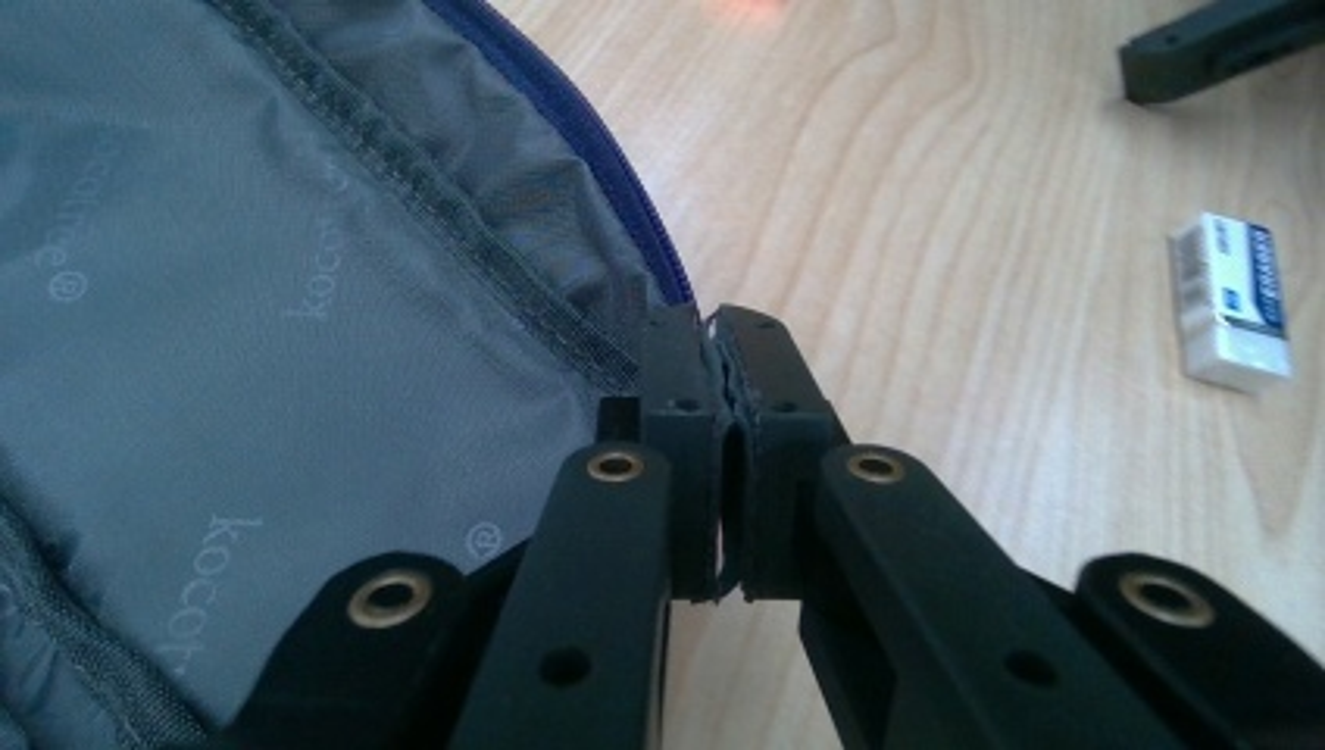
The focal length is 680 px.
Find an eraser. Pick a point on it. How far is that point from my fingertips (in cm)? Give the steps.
Where the fingertips would meet: pixel (723, 387), depth: about 11.2 cm
Eraser: pixel (1226, 270), depth: about 16.4 cm
Ahead = object depth - fingertip depth = 16.4 - 11.2 = 5.2 cm
Right of the fingertips: about 12.8 cm
Down from the fingertips: about -2.8 cm
Total distance = sqrt(ahead^2 + right^2 + down^2) = sqrt(5.2^2 + 12.8^2 + (-2.8)^2) = 14.1 cm
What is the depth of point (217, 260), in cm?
14.5
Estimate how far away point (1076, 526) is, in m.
0.146
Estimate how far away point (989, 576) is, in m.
0.060
